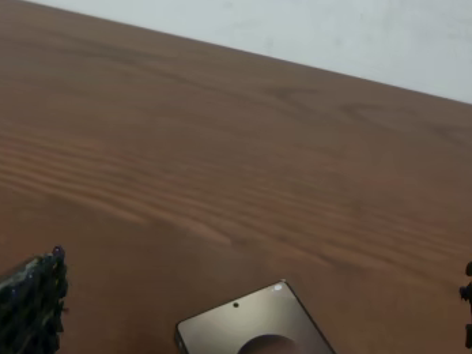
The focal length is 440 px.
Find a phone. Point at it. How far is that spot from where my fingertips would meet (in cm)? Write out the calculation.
Where the fingertips would meet: pixel (272, 285), depth: about 9.5 cm
Phone: pixel (253, 336), depth: about 25.1 cm
Forward = object depth - fingertip depth = 25.1 - 9.5 = 15.6 cm
Right of the fingertips: about -1.2 cm
Down from the fingertips: about 8.5 cm
Total distance = sqrt(forward^2 + right^2 + down^2) = sqrt(15.6^2 + (-1.2)^2 + 8.5^2) = 17.8 cm
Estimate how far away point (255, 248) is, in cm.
32.1
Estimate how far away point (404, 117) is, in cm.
54.5
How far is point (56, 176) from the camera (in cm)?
34.0
